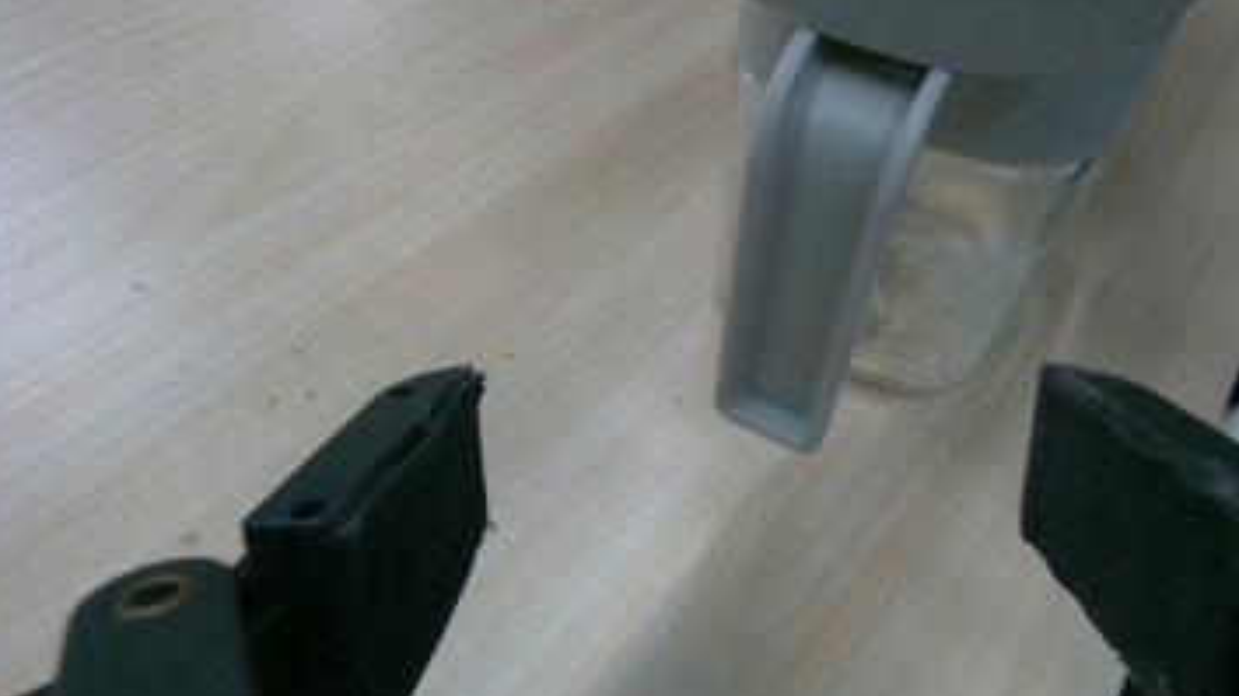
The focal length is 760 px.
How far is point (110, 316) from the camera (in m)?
0.188
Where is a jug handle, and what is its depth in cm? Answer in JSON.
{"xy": [852, 99], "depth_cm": 10.7}
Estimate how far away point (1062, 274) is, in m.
0.210
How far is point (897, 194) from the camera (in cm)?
10.6
